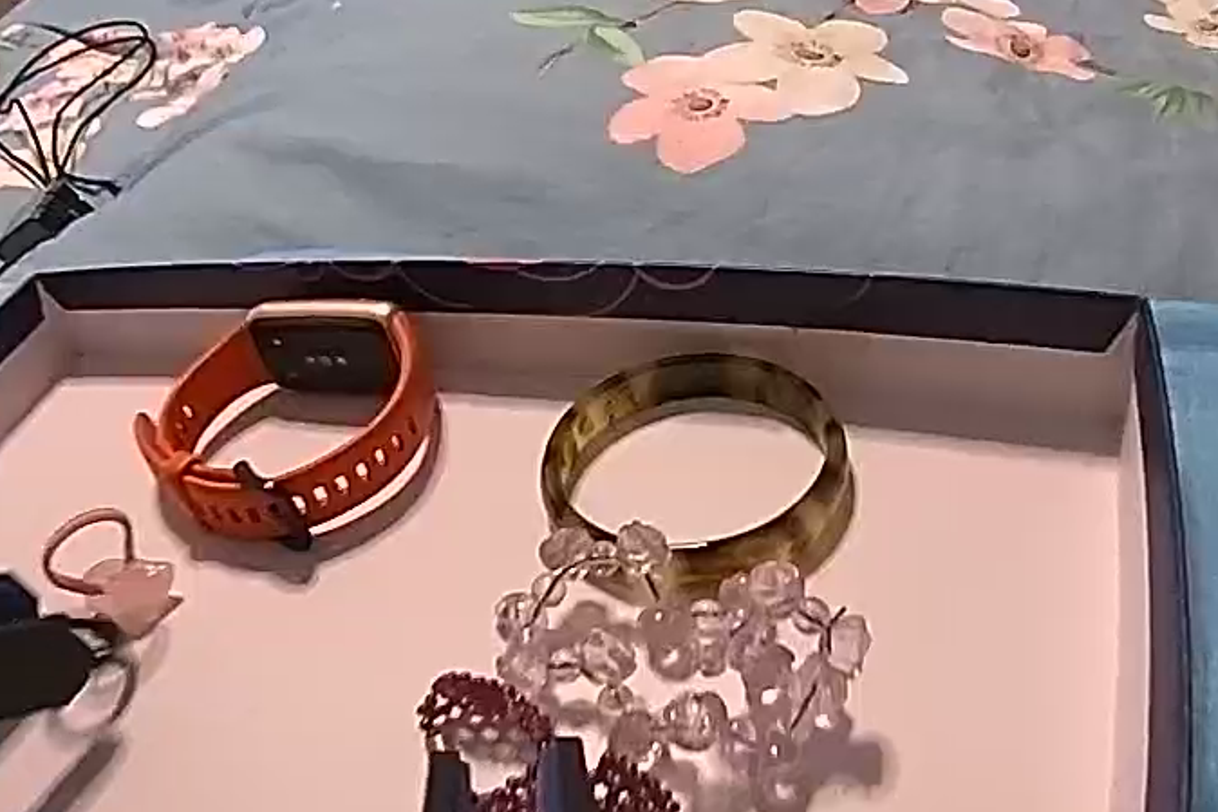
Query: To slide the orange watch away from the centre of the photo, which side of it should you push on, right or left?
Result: right
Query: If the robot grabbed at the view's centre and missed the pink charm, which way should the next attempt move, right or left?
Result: left
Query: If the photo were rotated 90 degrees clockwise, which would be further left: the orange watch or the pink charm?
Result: the pink charm
